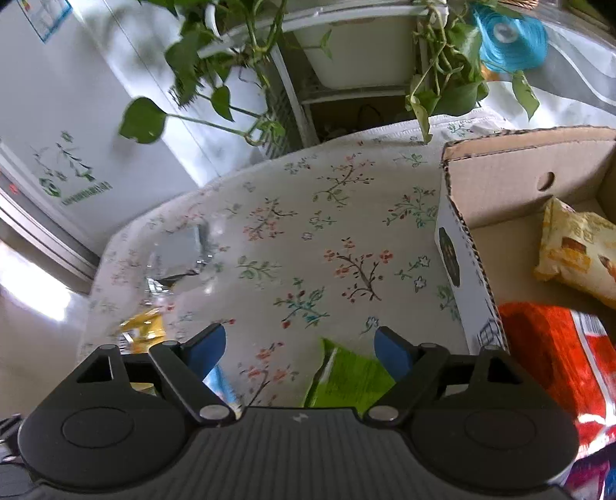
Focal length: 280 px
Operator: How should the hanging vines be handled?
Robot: Gently, without pulling the leaves.
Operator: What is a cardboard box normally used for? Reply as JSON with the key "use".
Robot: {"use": "storing or carrying items"}
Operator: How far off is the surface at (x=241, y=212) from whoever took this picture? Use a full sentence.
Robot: The camera sees the surface at (x=241, y=212) at a depth of 29.1 cm.
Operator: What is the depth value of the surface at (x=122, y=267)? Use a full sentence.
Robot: The surface at (x=122, y=267) has a depth from the camera of 31.3 cm.
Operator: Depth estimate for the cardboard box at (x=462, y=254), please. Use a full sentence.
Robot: The camera's distance to the cardboard box at (x=462, y=254) comes out to 14.0 cm.
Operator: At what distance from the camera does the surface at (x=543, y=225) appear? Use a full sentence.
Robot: The camera is separated from the surface at (x=543, y=225) by 14.6 cm.
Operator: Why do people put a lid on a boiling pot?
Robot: To keep the heat in.
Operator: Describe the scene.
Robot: A surface covered with a floral-patterned cloth holds several small packets, with an open cardboard box holding more packages on the right. Leafy green vines hang down at the back near a light-colored rack. Black gripper parts fill the bottom of the view.
